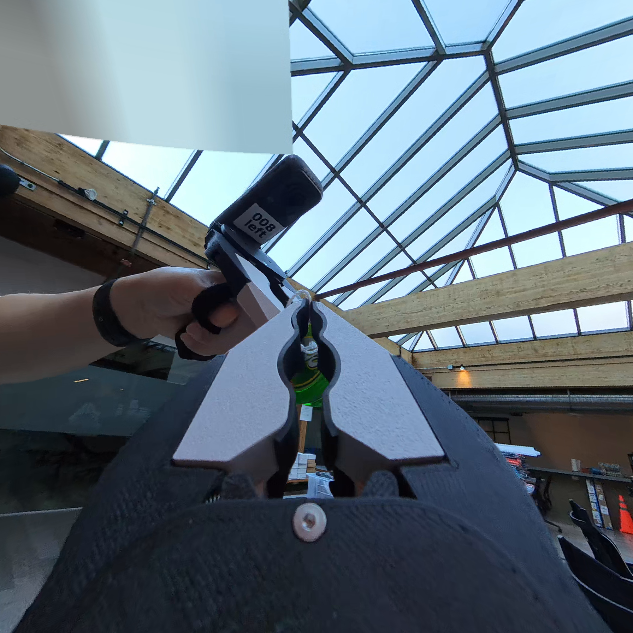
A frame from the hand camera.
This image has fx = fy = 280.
Operator: How far off is the spot at <528, 579> from whoever took this picture? No need to be exact. Spell it out.
Robot: four centimetres
Operator: Say which is more distant from the camera: the spot at <332, 390> or the spot at <42, 171>.
Robot: the spot at <42, 171>
Operator: is the camera less than 610 centimetres away from the spot at <41, 261>
Robot: yes
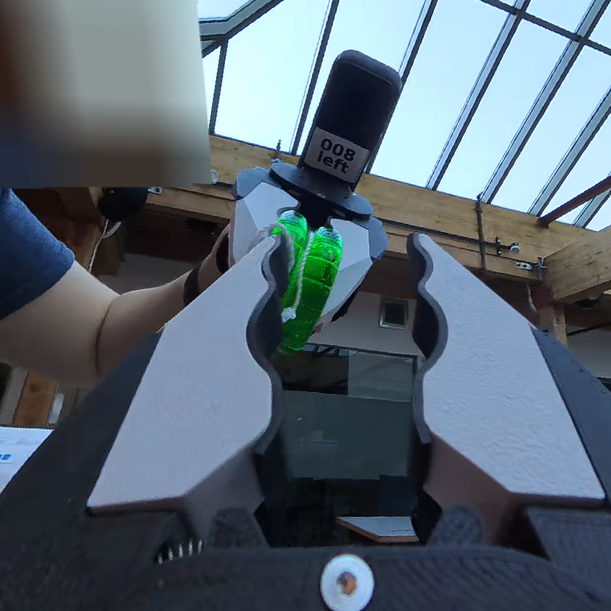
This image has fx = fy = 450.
Operator: How far off is the spot at <425, 552> from whoever took this picture? No need to be exact. Spell it out.
Robot: five centimetres
Operator: Say which is more distant from the camera: the spot at <190, 307> or the spot at <181, 304>.
Robot: the spot at <181, 304>
Operator: is the camera less than 20 centimetres away from the spot at <191, 444>
Robot: yes
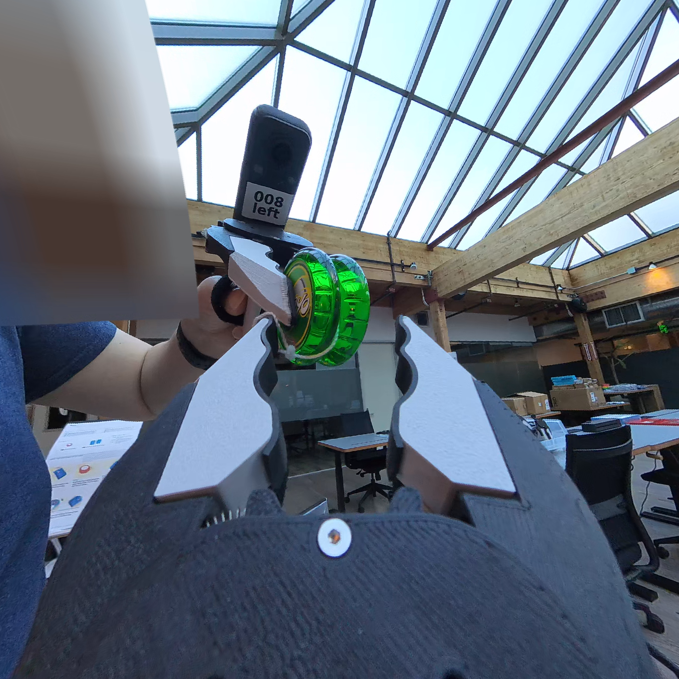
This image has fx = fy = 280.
Operator: How far off is the spot at <121, 492> from whoever took this picture? No need to be exact. Spell it out.
Robot: six centimetres
Operator: Say which is more distant from the camera: the spot at <599, 173> or the spot at <393, 100>.
Robot: the spot at <393, 100>
Operator: is the camera less than 120 centimetres away from the spot at <206, 45>
Robot: no
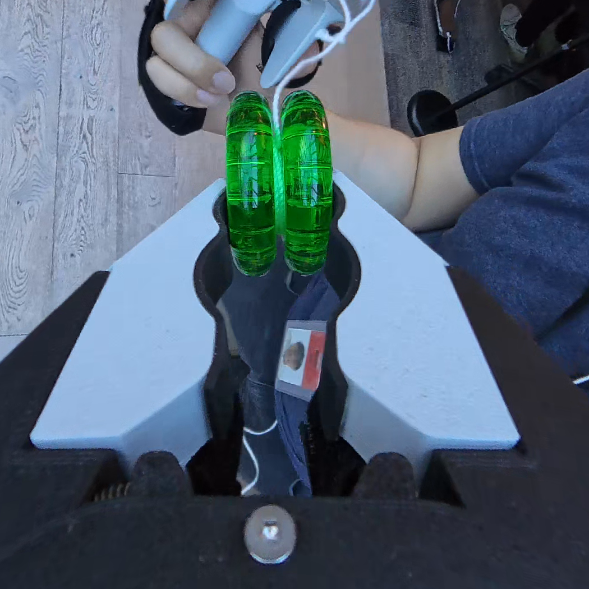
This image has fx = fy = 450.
Operator: How far off is the spot at <432, 0> from whoever took this picture? No need to be exact. Spell it out.
Robot: one hundred eighty-two centimetres
Operator: Say which is more distant from the camera: the spot at <386, 416> or the spot at <183, 101>.
Robot: the spot at <183, 101>
Operator: is the camera less than 5 centimetres away from the spot at <199, 393>
Robot: no
